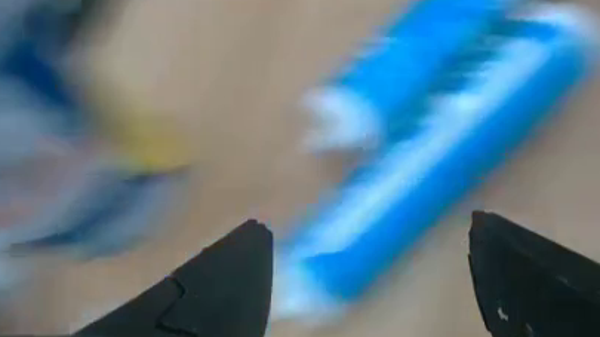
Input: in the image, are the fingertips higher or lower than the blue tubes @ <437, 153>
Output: Lower
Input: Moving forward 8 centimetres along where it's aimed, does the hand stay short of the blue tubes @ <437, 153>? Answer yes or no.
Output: Yes
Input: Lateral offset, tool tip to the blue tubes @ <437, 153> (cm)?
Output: 4.6 centimetres to the right
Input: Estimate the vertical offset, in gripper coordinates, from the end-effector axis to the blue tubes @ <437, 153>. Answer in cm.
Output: 3.1 centimetres down
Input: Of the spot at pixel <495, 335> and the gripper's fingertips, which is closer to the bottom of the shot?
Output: The spot at pixel <495, 335>
